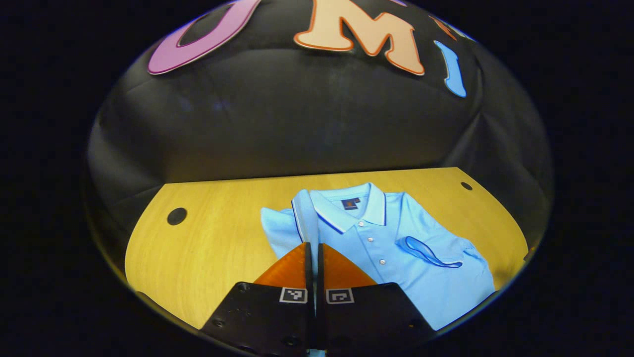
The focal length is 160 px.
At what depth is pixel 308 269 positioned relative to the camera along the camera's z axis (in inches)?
3.62

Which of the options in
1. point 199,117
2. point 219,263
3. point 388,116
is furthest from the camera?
point 388,116

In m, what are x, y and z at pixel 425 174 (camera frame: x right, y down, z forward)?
(0.344, -0.027, 0.413)

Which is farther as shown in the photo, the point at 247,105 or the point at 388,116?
the point at 388,116

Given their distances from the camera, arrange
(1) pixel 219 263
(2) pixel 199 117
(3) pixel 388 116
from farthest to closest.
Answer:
(3) pixel 388 116, (2) pixel 199 117, (1) pixel 219 263

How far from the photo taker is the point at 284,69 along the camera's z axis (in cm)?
21.1

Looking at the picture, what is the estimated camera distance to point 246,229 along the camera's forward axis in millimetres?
238

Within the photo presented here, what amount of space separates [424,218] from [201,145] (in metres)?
0.48

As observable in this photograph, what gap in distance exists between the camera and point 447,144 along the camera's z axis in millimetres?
398

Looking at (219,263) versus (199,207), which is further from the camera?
(199,207)

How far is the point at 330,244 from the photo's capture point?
0.728 ft

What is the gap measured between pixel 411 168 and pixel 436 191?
136mm

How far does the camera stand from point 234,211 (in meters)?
0.27

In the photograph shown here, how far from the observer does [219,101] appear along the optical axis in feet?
0.72

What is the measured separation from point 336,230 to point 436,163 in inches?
18.70

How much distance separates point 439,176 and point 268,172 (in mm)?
516

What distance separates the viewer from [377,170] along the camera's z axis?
41.8 centimetres

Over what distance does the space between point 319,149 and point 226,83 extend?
0.25 meters

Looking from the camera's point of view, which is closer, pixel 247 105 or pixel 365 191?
pixel 247 105

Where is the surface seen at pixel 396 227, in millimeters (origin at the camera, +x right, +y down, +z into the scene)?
(140, 92, 242)

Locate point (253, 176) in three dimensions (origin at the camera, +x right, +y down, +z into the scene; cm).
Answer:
(-14.9, -1.5, 35.6)

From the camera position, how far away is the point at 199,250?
18.1cm

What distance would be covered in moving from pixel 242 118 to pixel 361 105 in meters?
0.24
